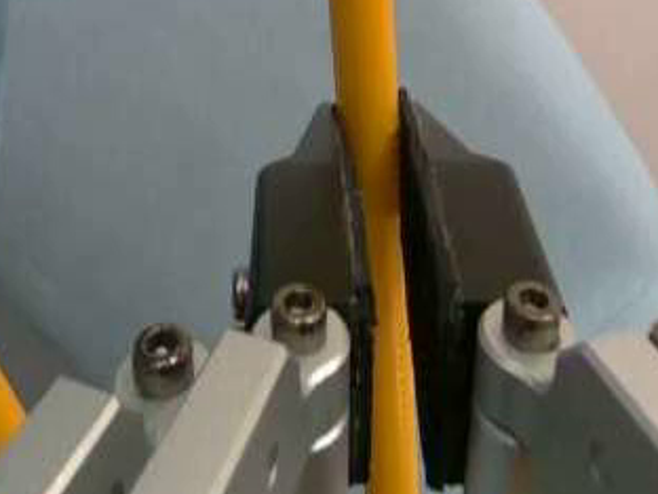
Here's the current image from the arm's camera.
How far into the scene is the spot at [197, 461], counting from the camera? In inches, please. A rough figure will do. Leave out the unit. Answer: 3
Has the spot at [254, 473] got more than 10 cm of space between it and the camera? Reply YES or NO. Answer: NO.
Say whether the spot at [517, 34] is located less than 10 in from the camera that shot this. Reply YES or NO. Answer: NO.
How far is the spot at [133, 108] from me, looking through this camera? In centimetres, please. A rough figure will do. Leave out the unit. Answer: 46
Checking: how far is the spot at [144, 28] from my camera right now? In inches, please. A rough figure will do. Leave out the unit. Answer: 18
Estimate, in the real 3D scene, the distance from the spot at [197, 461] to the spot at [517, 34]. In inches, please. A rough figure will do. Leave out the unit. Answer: 16
